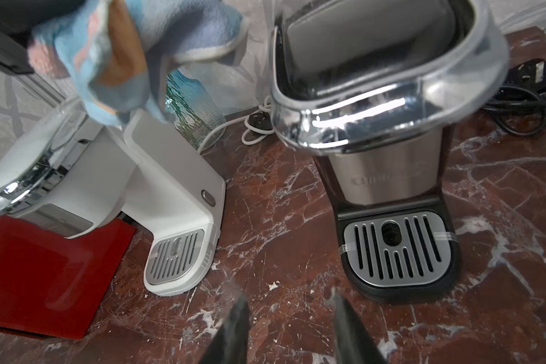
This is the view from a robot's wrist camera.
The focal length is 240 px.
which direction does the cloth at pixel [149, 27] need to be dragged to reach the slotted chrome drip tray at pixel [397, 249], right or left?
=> Right.
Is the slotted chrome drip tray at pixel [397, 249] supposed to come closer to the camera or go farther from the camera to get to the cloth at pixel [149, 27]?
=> Closer.
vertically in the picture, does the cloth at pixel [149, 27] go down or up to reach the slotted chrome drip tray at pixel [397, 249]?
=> Down.
